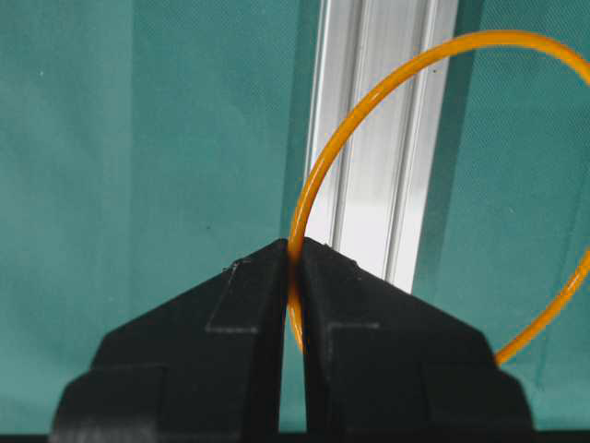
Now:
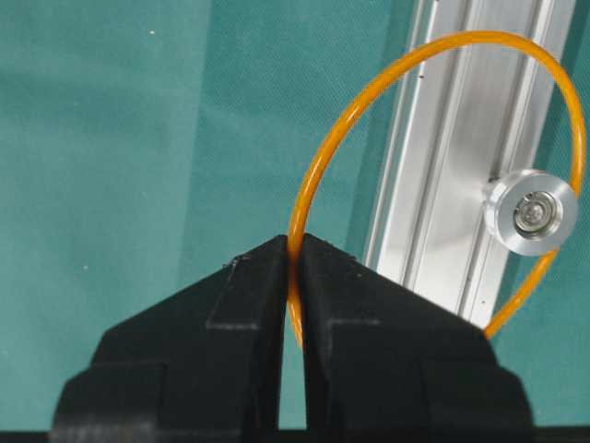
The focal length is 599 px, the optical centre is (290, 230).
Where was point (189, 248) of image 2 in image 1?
[134, 36]
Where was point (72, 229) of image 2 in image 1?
[14, 22]
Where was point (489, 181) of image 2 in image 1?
out of view
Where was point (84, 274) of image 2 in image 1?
[32, 71]
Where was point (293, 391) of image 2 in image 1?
[257, 188]
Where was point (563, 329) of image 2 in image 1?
[527, 106]
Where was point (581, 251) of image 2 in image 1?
[539, 17]
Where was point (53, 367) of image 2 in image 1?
[15, 175]
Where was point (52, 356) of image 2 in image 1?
[12, 163]
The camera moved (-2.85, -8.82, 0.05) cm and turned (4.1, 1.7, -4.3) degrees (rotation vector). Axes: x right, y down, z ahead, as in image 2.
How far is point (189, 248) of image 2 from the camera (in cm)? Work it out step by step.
Same point in image 1: (134, 36)
Lens distortion: small
Without the rotation = (134, 36) rotated by (-4.1, -1.7, 4.3) degrees = (132, 69)
Disparity in y = 69 - 248 = -179 px
Pixels from centre = 69 - 230 = -161 px
Depth = (focal length · move down - pixels from centre · move ahead) / disparity = (599 · (-8.82) - (-161) · 0.05) / (-179) = (-5283.18 - (-8.05)) / (-179) = -5275.13 / (-179) = 29.5 cm
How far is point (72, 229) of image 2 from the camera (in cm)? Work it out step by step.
Same point in image 1: (14, 22)
Lens distortion: small
Without the rotation = (14, 22) rotated by (-4.1, -1.7, 4.3) degrees = (14, 46)
Disparity in y = 46 - 229 = -183 px
Pixels from centre = 46 - 230 = -184 px
Depth = (focal length · move down - pixels from centre · move ahead) / disparity = (599 · (-8.82) - (-184) · 0.05) / (-183) = (-5283.18 - (-9.2)) / (-183) = -5273.98 / (-183) = 28.8 cm
